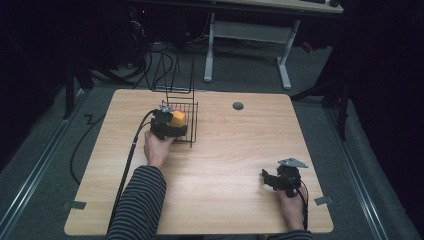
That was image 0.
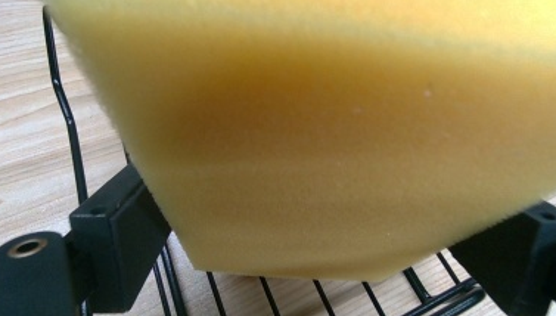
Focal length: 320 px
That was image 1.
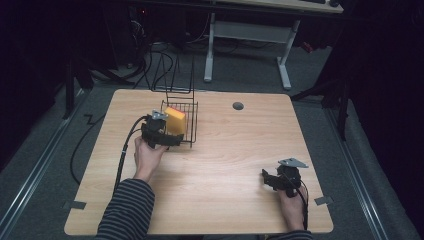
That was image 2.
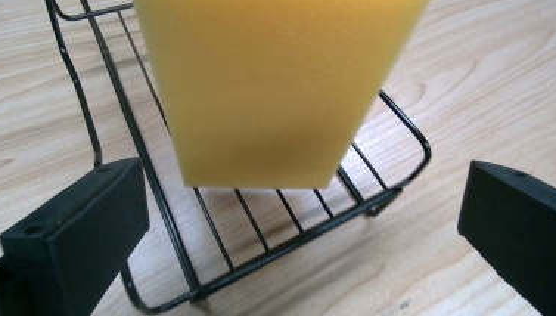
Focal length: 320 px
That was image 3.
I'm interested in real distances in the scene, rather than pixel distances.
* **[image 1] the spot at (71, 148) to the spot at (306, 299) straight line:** 15.0 centimetres
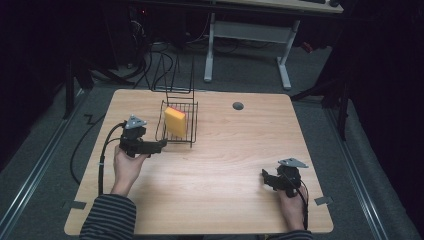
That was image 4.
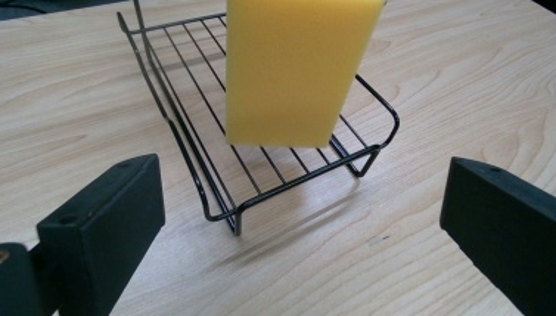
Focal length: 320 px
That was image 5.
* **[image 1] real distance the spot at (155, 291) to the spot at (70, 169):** 8.3 centimetres
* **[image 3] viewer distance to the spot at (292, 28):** 7.8 centimetres
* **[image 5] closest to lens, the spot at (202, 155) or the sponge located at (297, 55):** the sponge located at (297, 55)
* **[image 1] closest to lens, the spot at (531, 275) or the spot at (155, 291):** the spot at (531, 275)
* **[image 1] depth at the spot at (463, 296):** 15.7 centimetres
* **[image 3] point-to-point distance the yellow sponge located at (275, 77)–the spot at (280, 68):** 0.4 centimetres
